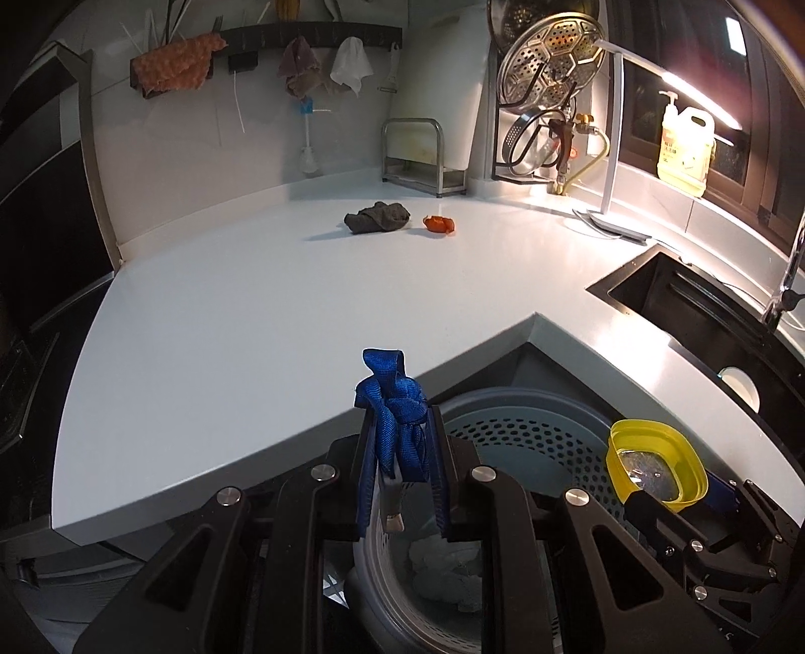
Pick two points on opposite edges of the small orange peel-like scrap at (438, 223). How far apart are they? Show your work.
Real size ≈ 4.6 cm
Edges: (423, 222), (455, 226)
Size in the image = sqrt((455 - 423)^2 + (226 - 222)^2) = 32 px
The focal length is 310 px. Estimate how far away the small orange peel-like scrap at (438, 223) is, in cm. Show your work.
Distance = focal length * real size / size in the image = 310 * 4.6 / 32 = 44.6 cm
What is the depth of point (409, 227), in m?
0.44
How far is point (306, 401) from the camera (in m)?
0.20
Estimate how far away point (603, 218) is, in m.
0.49
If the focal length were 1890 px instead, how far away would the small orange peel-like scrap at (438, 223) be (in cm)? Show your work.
Distance = focal length * real size / size in the image = 1890 * 4.6 / 32 = 271.7 cm
